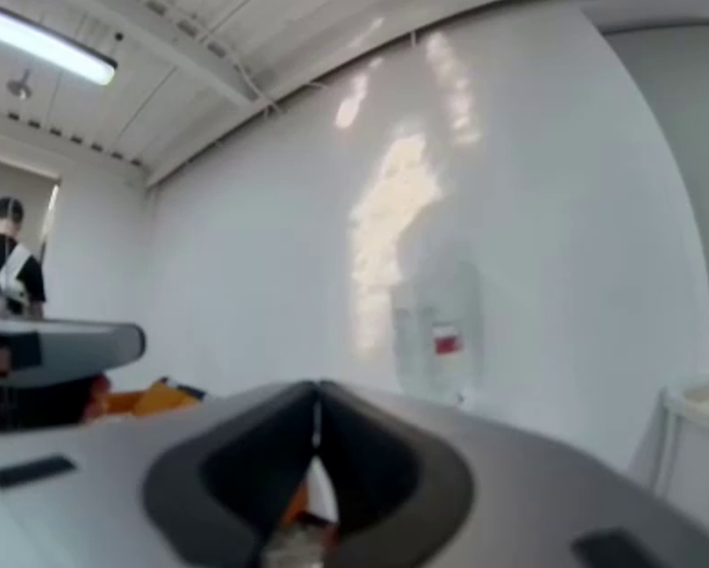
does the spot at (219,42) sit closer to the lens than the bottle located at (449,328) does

No

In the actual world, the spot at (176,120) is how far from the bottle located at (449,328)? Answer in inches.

103.4

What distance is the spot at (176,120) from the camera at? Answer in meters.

1.826

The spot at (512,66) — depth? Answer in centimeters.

99.4

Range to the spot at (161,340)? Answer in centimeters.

217.3

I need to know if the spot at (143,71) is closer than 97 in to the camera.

Yes

